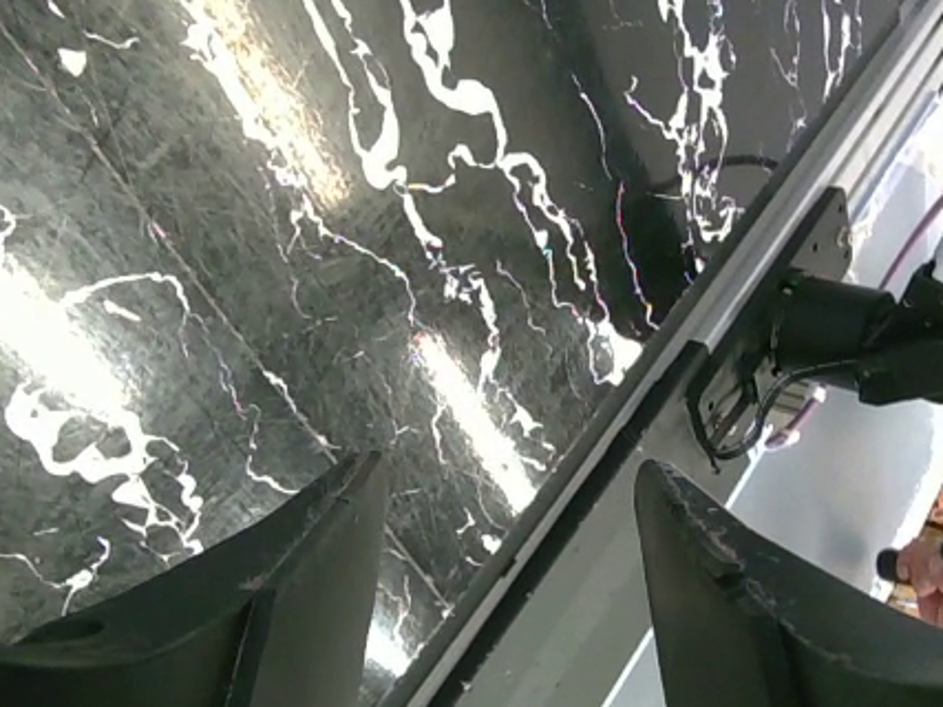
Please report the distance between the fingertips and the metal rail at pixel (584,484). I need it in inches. 11.6
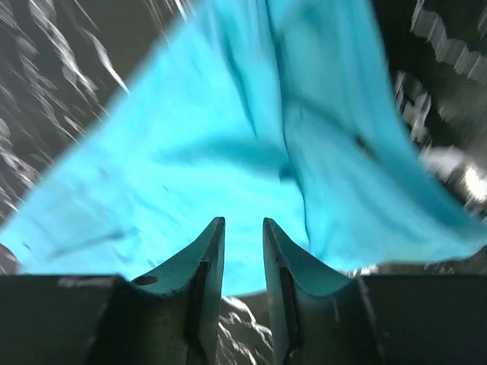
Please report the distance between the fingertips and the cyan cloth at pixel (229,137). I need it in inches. 2.9
